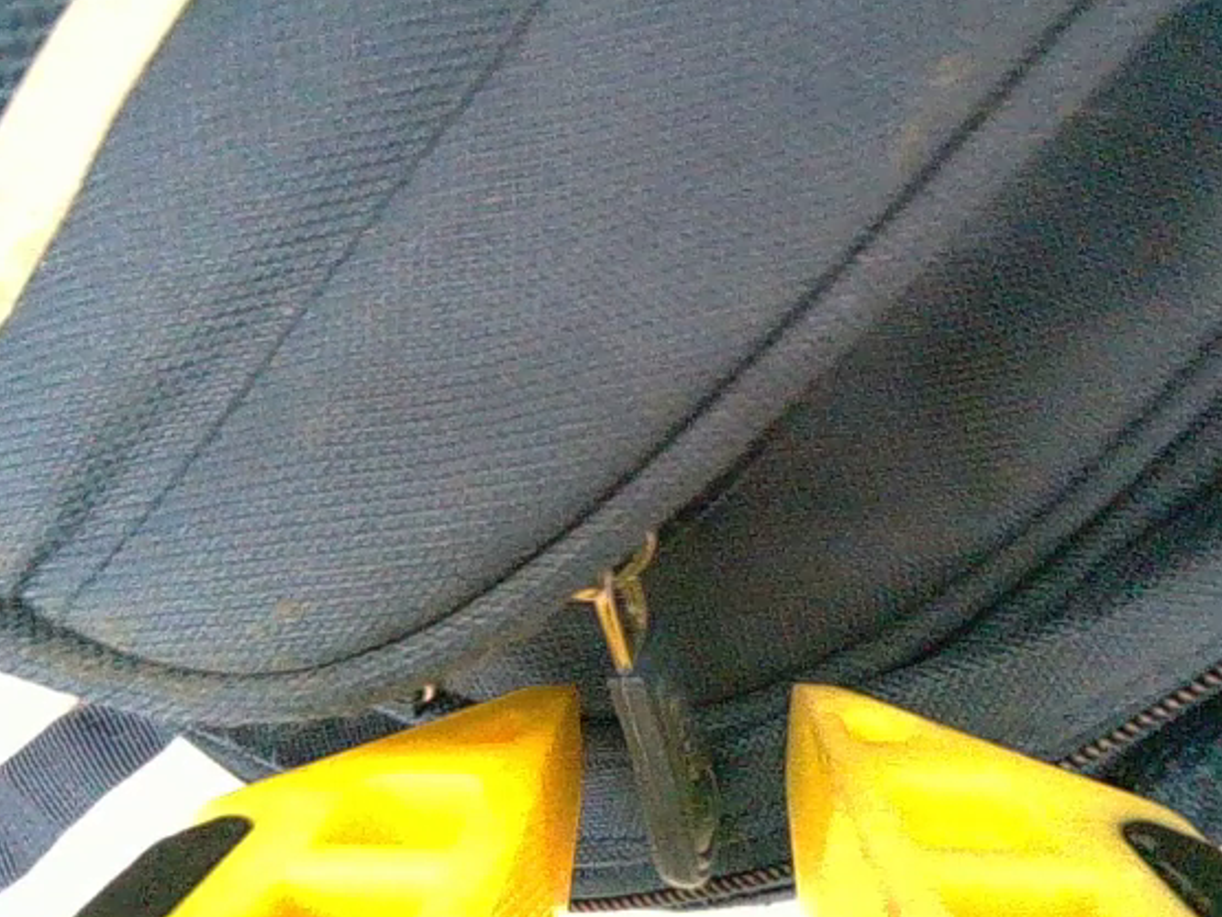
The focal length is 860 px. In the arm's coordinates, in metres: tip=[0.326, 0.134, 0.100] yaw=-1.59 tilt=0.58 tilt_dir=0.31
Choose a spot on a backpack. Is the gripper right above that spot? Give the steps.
Backpack: pixel (1045, 278)
Where the gripper would land: (692, 721)
Offset right in the image ≈ 0.042 m
Offset up in the image ≈ 0.053 m
Image right, in the arm's axes = (cos(yaw), sin(yaw)) = (cos(-1.59), sin(-1.59)) = (-0.019, -1.000)
Image up, in the arm's axes = (-sin(yaw), cos(yaw)) = (1.000, -0.019)
Move = offset right × image right + offset up × image up = 0.042 × (-0.019, -1.000) + 0.053 × (1.000, -0.019) = (0.052, -0.043) m
New position = tip + move = (0.326, 0.134) + (0.052, -0.043) = (0.378, 0.091) m
Length of the move = √(0.052² + (-0.043)²) = 0.067 m
Lined up (within 0.02 m)? 0.067 ≥ 0.02, so no
